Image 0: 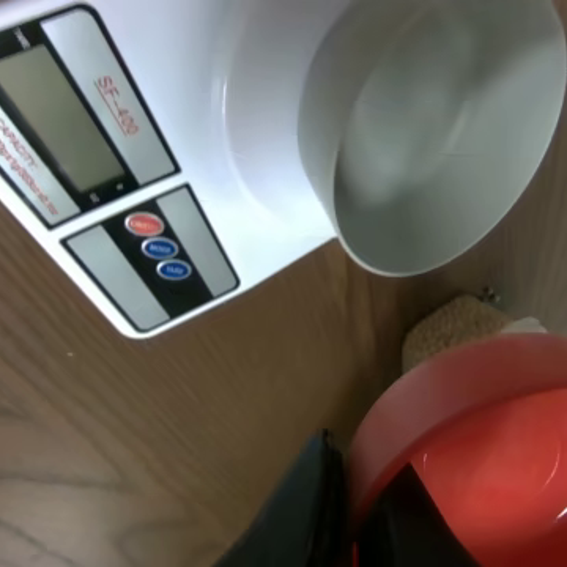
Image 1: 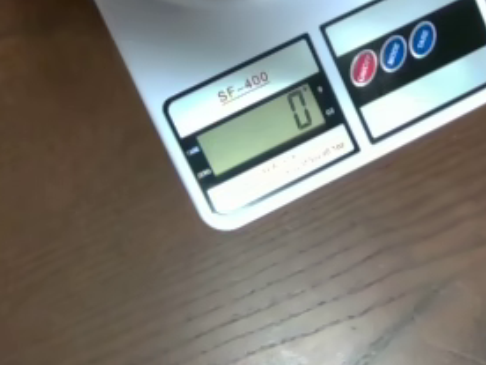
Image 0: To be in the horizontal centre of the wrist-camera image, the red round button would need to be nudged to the right.
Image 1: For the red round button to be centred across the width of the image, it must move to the left.
